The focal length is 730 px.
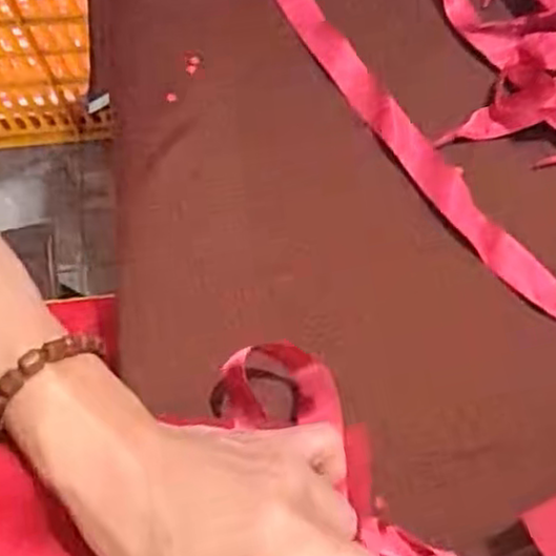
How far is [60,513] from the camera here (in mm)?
294

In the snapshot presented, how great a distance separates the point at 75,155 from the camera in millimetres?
1003

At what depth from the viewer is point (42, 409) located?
266mm

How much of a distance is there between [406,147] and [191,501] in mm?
229

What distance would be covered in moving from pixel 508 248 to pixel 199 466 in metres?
0.21

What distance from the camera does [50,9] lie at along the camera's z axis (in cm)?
75.6

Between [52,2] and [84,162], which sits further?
[84,162]

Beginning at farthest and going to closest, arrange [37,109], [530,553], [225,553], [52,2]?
[37,109], [52,2], [530,553], [225,553]

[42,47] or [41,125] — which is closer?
[42,47]

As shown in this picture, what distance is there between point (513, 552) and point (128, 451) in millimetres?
194

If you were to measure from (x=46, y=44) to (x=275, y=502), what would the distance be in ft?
2.25

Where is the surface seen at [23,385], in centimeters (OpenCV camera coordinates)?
(-9.2, 3.8, 27.1)

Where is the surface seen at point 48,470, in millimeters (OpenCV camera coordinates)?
(-78, 65, 258)

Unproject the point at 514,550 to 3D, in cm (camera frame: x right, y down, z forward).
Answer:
(11.0, 12.6, 34.7)

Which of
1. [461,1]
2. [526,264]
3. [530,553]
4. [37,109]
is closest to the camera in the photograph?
[530,553]

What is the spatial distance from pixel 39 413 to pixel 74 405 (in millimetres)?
12

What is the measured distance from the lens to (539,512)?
32.2cm

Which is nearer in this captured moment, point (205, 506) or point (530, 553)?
point (205, 506)

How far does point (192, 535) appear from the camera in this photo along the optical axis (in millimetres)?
254

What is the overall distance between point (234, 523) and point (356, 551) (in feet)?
0.14

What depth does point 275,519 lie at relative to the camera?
255 mm

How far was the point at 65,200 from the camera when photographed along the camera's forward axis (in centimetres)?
99.4

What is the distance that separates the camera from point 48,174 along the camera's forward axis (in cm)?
99.8
